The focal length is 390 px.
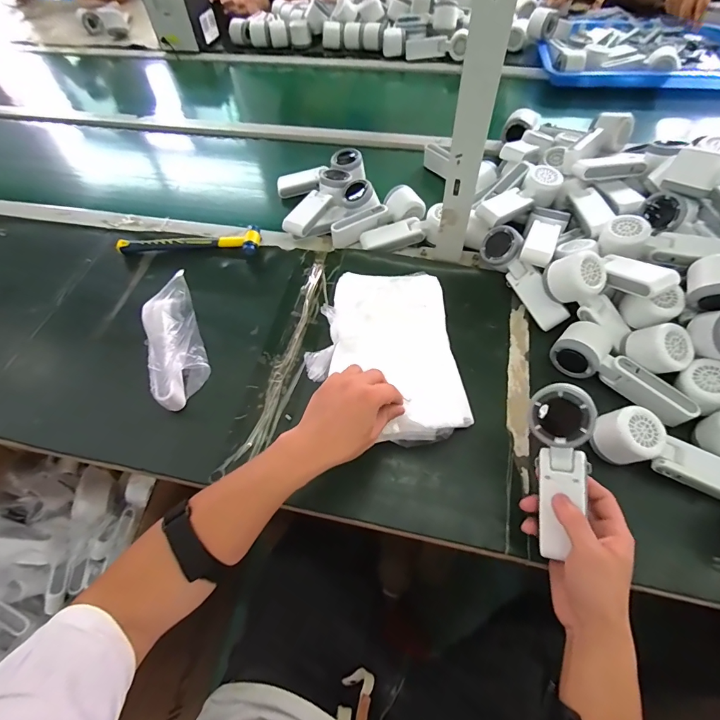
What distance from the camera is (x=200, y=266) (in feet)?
2.13

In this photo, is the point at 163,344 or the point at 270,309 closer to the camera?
the point at 163,344

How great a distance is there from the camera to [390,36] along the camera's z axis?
1022 mm

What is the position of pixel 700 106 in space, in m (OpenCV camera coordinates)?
(0.819, -0.610, 0.949)

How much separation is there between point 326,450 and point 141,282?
1.609ft

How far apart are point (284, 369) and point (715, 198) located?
25.00 inches

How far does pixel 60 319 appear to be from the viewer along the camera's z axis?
2.041 ft

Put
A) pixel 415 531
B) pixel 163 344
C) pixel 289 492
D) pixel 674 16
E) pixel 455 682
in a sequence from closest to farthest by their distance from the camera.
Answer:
pixel 289 492
pixel 415 531
pixel 163 344
pixel 455 682
pixel 674 16

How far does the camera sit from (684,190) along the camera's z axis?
54.5cm

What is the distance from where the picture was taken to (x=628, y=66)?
88.5cm

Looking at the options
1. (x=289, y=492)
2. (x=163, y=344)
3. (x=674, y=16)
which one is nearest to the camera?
(x=289, y=492)

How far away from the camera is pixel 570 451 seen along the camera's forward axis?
1.254 feet

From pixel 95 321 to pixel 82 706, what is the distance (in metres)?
0.53

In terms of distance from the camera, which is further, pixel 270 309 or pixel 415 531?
pixel 270 309

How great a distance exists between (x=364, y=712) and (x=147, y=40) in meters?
1.66

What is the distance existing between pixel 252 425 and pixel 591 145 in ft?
2.31

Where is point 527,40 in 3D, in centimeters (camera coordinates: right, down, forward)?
(42.6, -81.6, 100.6)

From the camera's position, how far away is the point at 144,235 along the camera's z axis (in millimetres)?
701

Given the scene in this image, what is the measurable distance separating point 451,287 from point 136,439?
0.53 meters

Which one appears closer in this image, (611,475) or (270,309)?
(611,475)

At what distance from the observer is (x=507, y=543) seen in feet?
1.40

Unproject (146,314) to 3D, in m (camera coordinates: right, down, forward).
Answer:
(-0.296, -0.063, 0.547)

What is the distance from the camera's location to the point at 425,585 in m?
1.04
